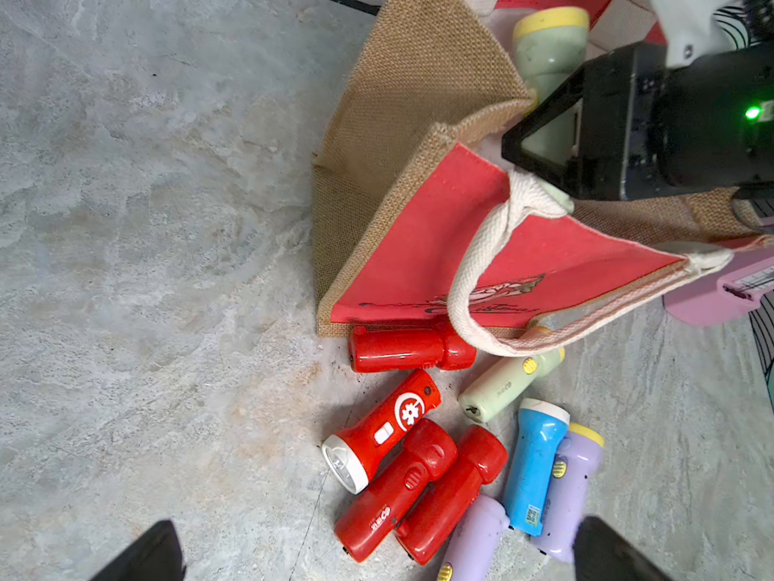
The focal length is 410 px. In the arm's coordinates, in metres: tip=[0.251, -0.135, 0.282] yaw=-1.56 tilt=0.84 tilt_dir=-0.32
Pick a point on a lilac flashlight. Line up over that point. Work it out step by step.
Lilac flashlight: pixel (582, 446)
Going straight down, the gripper lands at: (267, 466)
Error right in the picture ≈ 0.303 m
Error up in the picture ≈ 0.013 m
Picture right, in the arm's axes = (cos(yaw), sin(yaw)) = (cos(-1.56), sin(-1.56)) = (0.011, -1.000)
Picture up, in the arm's axes = (-sin(yaw), cos(yaw)) = (1.000, 0.011)
Move = error right · picture right + error up · picture up = 0.303 · (0.011, -1.000) + 0.013 · (1.000, 0.011) = (0.016, -0.303) m
Target = tip + move = (0.251, -0.135) + (0.016, -0.303) = (0.267, -0.438) m
Distance to move = √(0.016² + (-0.303)²) = 0.303 m
Lined up before the move (within 0.02 m)? 0.303 ≥ 0.02, so no
